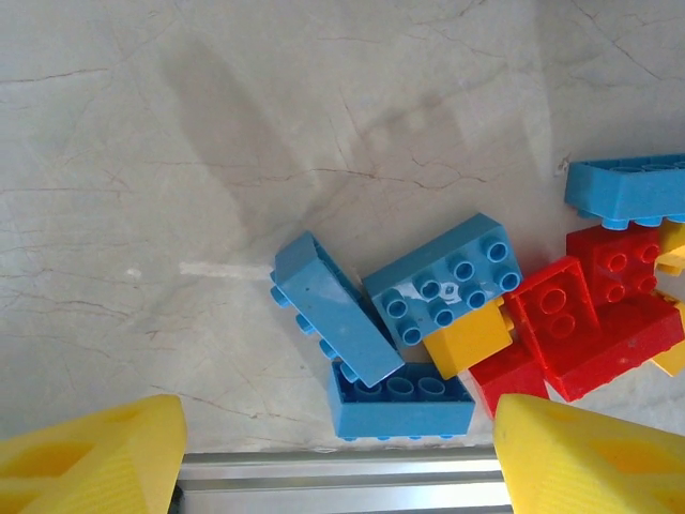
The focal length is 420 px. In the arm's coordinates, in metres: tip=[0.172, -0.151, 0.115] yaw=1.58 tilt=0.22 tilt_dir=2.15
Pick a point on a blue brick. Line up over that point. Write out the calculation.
Blue brick: at (310, 283)
Spot straight below the gripper: (303, 292)
Offset right in the picture: about 0.003 m
Offset up in the picture: about 0.004 m
Picture right, in the arm's axes = (cos(yaw), sin(yaw)) = (cos(1.58), sin(1.58)) = (-0.009, 1.000)
Picture up, in the arm's axes = (-sin(yaw), cos(yaw)) = (-1.000, -0.009)
Move = offset right * picture right + offset up * picture up = 0.003 * (-0.009, 1.000) + 0.004 * (-1.000, -0.009) = (-0.004, 0.003) m
Target = tip + move = (0.172, -0.151) + (-0.004, 0.003) = (0.168, -0.148) m
Distance to move = sqrt((-0.004)^2 + 0.003^2) = 0.005 m
Lined up before moving (within 0.02 m)? 0.005 < 0.02, so yes
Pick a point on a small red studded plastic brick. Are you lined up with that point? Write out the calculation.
Small red studded plastic brick: at (552, 315)
Spot straight below the gripper: (303, 292)
Offset right in the picture: about 0.116 m
Offset up in the picture: about -0.025 m
Picture right, in the arm's axes = (cos(yaw), sin(yaw)) = (cos(1.58), sin(1.58)) = (-0.009, 1.000)
Picture up, in the arm's axes = (-sin(yaw), cos(yaw)) = (-1.000, -0.009)
Move = offset right * picture right + offset up * picture up = 0.116 * (-0.009, 1.000) + (-0.025) * (-1.000, -0.009) = (0.024, 0.116) m
Target = tip + move = (0.172, -0.151) + (0.024, 0.116) = (0.196, -0.035) m
Distance to move = sqrt(0.024^2 + 0.116^2) = 0.118 m
Lined up (within 0.02 m)? 0.118 >= 0.02, so no
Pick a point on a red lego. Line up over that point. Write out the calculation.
Red lego: at (617, 257)
Spot straight below the gripper: (303, 292)
Offset right in the picture: about 0.142 m
Offset up in the picture: about 0.002 m
Picture right, in the arm's axes = (cos(yaw), sin(yaw)) = (cos(1.58), sin(1.58)) = (-0.009, 1.000)
Picture up, in the arm's axes = (-sin(yaw), cos(yaw)) = (-1.000, -0.009)
Move = offset right * picture right + offset up * picture up = 0.142 * (-0.009, 1.000) + 0.002 * (-1.000, -0.009) = (-0.003, 0.142) m
Target = tip + move = (0.172, -0.151) + (-0.003, 0.142) = (0.169, -0.009) m
Distance to move = sqrt((-0.003)^2 + 0.142^2) = 0.142 m
Lined up before moving (within 0.02 m)? 0.142 >= 0.02, so no
